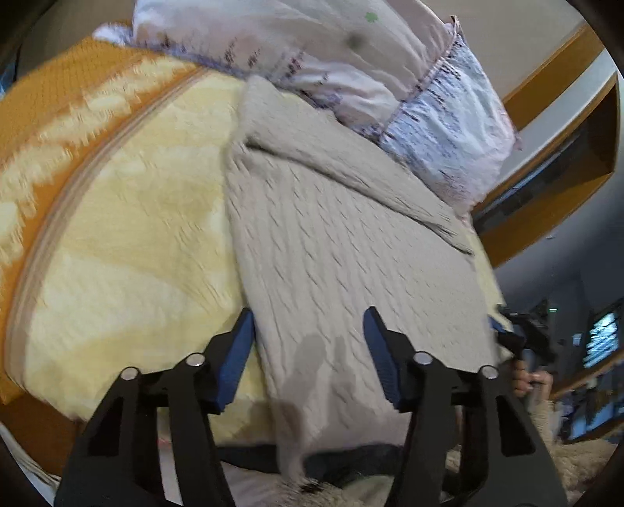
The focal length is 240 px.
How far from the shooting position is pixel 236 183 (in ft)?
0.510

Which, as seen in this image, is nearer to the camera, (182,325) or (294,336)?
(182,325)

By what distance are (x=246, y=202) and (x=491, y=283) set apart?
0.650 meters

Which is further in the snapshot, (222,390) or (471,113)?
(471,113)

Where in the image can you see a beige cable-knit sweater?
(343, 241)

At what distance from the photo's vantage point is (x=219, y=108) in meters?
0.203

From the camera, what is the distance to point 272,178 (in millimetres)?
180

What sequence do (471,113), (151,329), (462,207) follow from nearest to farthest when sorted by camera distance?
(151,329) < (471,113) < (462,207)

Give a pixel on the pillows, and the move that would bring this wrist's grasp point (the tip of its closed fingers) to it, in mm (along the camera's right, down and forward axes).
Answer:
[351, 59], offset (66, -353, 160)

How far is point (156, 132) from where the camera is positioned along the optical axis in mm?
142

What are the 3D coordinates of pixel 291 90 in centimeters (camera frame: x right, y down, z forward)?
(-3.2, -26.7, 32.4)

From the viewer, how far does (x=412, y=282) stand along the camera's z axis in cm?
23.0

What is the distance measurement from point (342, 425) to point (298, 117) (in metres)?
0.323

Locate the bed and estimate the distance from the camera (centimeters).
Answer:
(128, 241), 9.9 centimeters

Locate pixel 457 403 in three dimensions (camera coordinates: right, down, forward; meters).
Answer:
(0.052, 0.053, 0.061)

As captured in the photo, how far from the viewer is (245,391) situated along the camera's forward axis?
0.326 feet

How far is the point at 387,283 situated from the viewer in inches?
7.86

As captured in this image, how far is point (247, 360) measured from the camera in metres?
0.109

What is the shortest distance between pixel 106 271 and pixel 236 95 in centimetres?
25.3

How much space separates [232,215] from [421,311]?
0.188 metres
